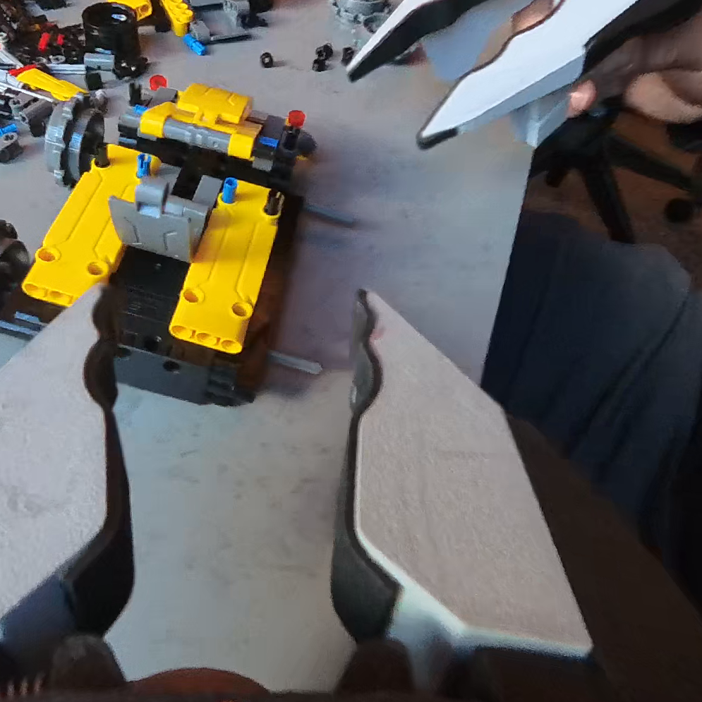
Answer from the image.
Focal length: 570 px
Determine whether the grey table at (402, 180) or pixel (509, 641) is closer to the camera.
Pixel (509, 641) is closer.
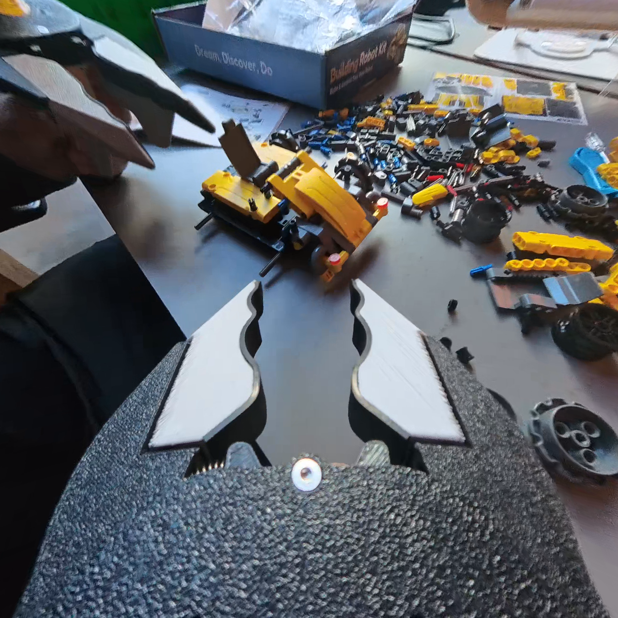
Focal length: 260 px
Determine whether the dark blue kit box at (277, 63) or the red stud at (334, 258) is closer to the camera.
The red stud is closer.
